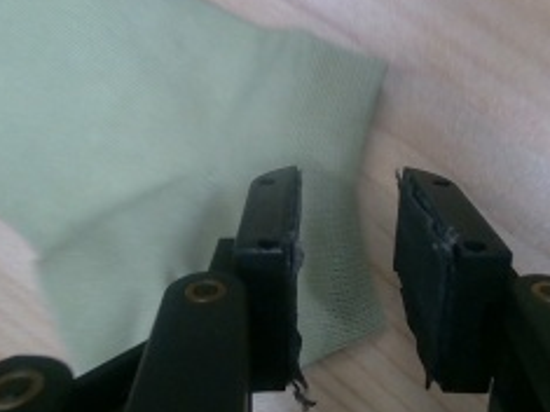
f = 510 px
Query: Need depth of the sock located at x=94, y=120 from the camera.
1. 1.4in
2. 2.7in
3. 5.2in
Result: 3. 5.2in
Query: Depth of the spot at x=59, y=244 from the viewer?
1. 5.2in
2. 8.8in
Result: 1. 5.2in
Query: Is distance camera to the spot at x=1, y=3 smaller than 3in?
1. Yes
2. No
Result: 2. No
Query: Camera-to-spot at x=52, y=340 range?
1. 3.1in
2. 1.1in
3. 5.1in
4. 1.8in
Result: 3. 5.1in
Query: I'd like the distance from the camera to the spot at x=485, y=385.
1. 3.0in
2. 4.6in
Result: 1. 3.0in
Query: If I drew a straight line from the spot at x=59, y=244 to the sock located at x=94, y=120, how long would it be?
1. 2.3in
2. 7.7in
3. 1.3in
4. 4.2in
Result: 3. 1.3in
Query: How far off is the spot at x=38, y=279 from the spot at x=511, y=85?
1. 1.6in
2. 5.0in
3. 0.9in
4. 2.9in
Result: 2. 5.0in
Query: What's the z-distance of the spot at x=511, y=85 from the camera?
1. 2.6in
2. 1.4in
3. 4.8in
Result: 3. 4.8in
